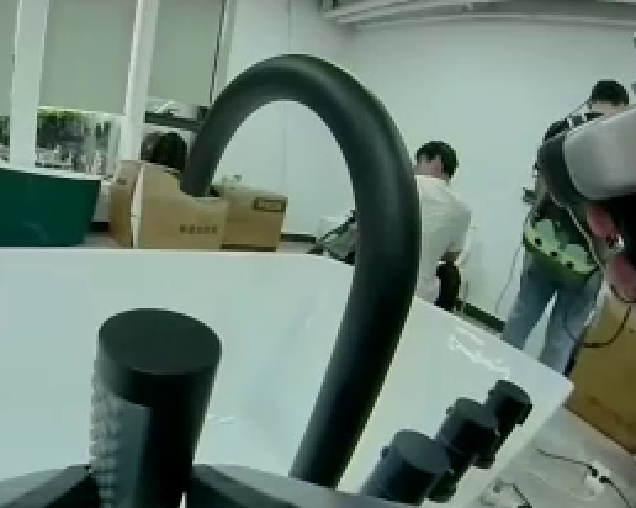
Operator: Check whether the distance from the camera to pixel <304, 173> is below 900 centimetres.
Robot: yes
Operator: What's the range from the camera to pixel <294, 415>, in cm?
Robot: I'd say 99.9 centimetres.
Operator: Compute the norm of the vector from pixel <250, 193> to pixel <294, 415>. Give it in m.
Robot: Straight line: 2.404 metres.
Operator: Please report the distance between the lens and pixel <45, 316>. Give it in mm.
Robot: Roughly 582 millimetres.
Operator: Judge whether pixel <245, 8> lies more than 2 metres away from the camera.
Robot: yes
